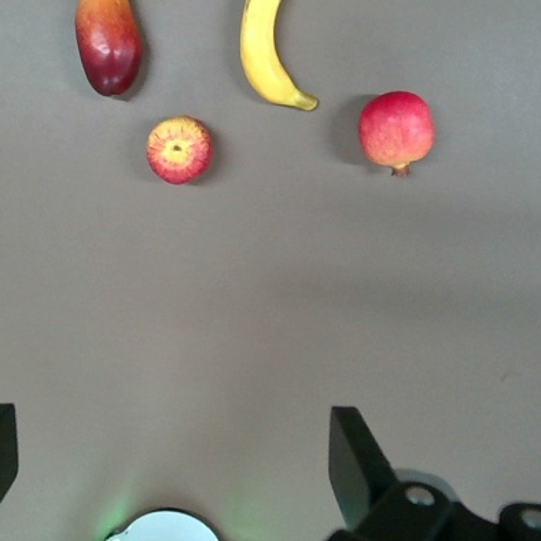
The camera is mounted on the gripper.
[request] How much does the wrist need to advance for the fingertips to be even with the small red apple (inches)? Roughly is fine.
[reply] 16
